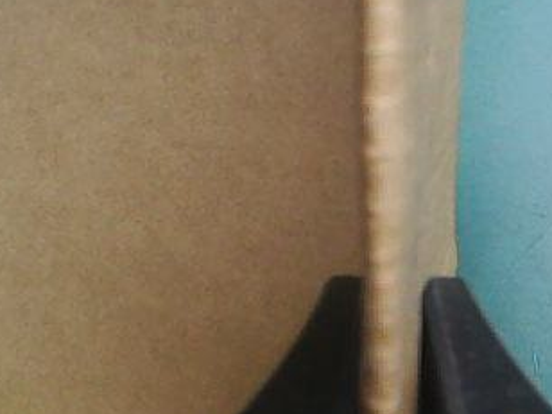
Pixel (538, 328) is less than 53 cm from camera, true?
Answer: Yes.
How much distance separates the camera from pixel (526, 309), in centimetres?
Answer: Roughly 35.8 cm.
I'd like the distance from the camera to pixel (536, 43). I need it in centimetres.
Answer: Its depth is about 37.7 cm.
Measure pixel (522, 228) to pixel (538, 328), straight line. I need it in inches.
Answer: ~1.6 in
